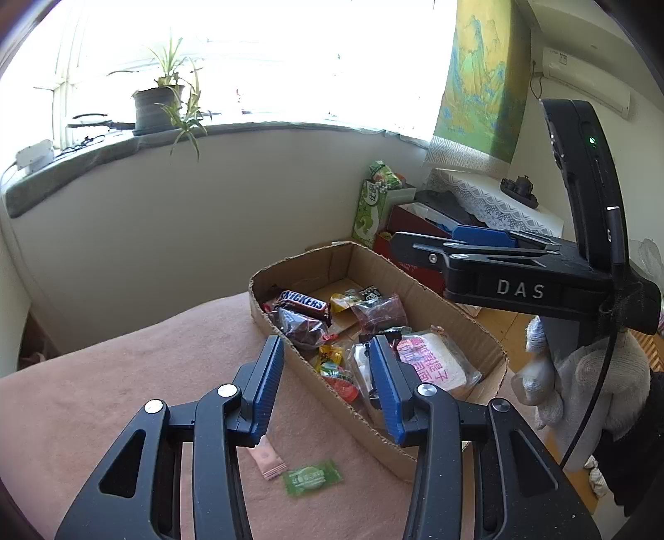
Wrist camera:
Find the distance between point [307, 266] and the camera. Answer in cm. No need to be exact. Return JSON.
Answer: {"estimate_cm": 32}
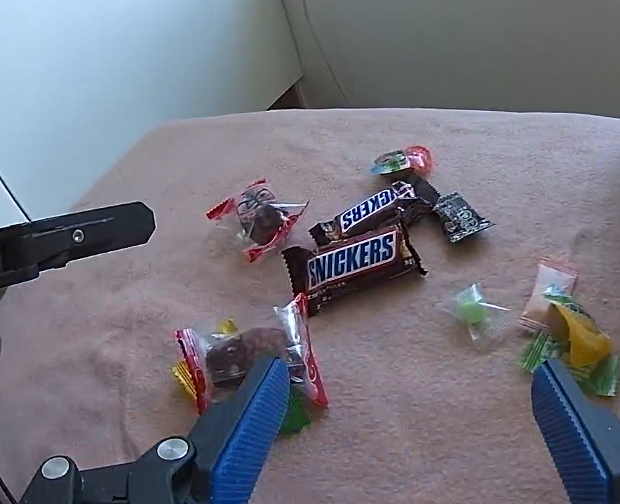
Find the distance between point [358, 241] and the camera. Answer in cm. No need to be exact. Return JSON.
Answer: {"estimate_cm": 24}
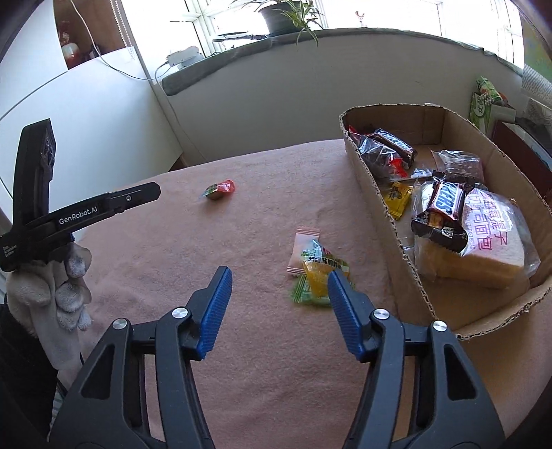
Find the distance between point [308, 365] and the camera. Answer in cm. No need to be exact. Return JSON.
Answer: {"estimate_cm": 12}
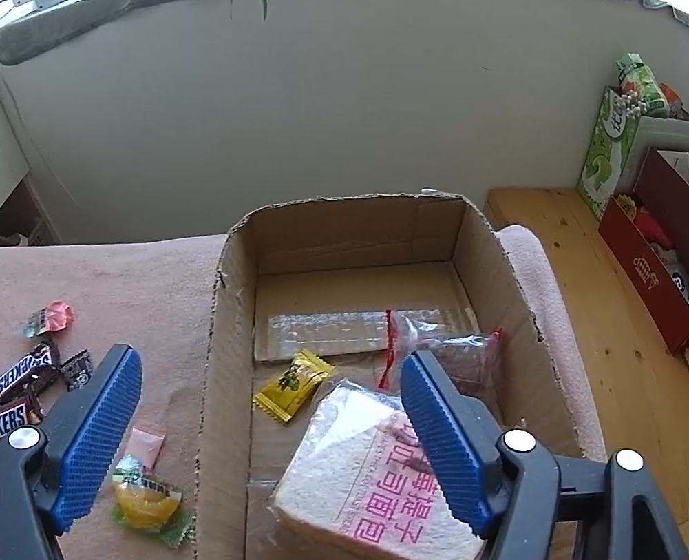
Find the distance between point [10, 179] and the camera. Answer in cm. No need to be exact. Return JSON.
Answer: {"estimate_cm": 65}
